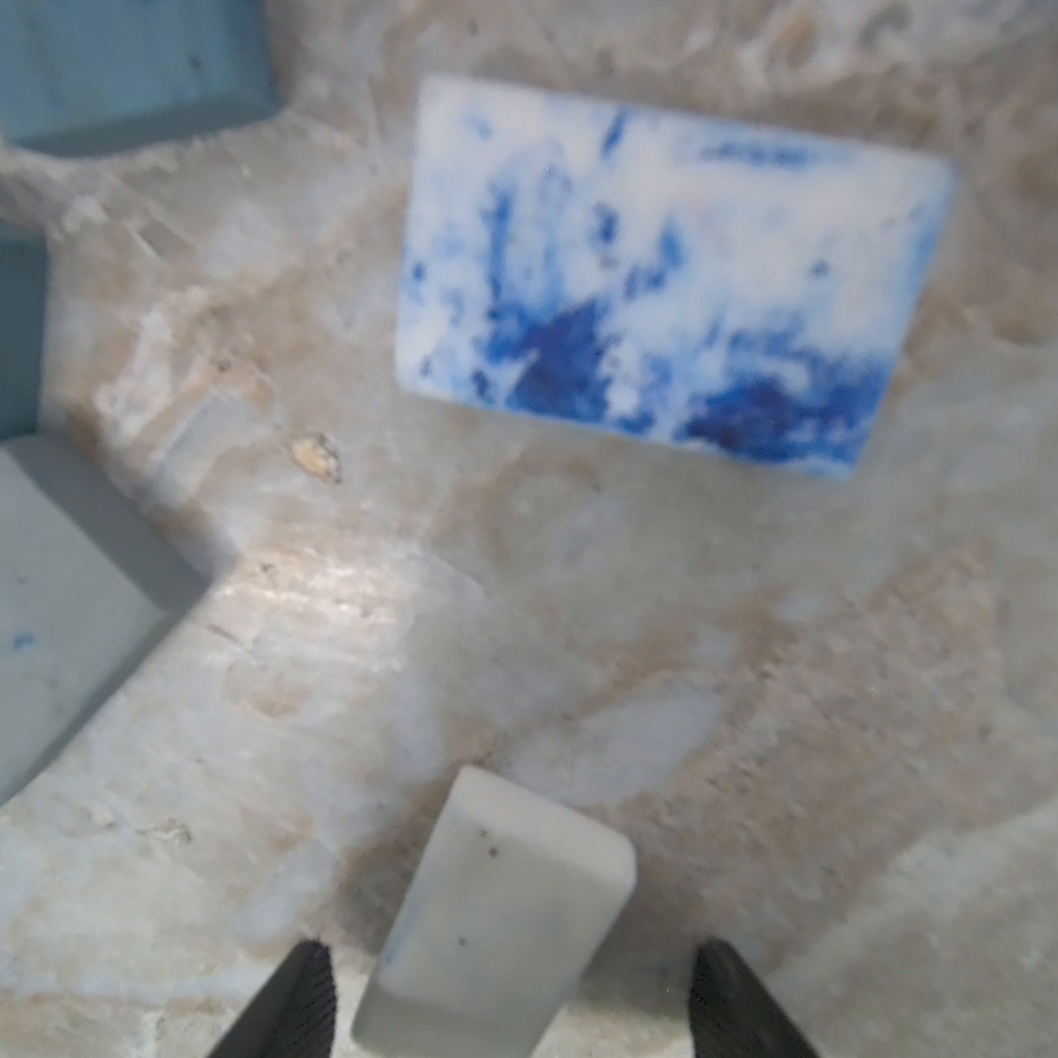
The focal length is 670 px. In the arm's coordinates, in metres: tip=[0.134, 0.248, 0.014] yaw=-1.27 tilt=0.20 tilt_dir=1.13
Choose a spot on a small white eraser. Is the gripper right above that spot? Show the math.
Small white eraser: at (493, 911)
Where the gripper would land: (520, 982)
Gap right in the picture ≈ -0.003 m
Gap up in the picture ≈ 0.016 m
Picture right, in the arm's axes = (cos(yaw), sin(yaw)) = (cos(-1.27), sin(-1.27)) = (0.296, -0.955)
Picture up, in the arm's axes = (-sin(yaw), cos(yaw)) = (0.955, 0.296)
Move = gap right × picture right + gap up × picture up = -0.003 × (0.296, -0.955) + 0.016 × (0.955, 0.296) = (0.014, 0.008) m
New position = tip + move = (0.134, 0.248) + (0.014, 0.008) = (0.148, 0.256) m
Length of the move = √(0.014² + 0.008²) = 0.016 m
Lined up (within 0.02 m)? 0.016 < 0.02, so yes
